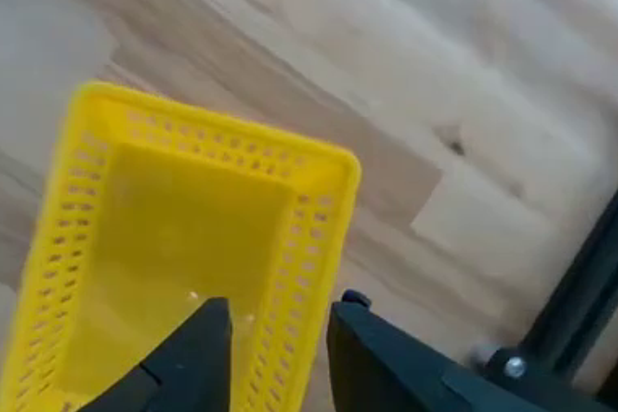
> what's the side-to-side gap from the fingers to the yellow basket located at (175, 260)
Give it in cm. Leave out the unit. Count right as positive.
-3.9
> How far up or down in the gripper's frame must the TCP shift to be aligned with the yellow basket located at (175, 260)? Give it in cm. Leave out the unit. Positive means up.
-4.9
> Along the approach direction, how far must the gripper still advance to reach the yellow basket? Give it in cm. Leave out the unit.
13.8
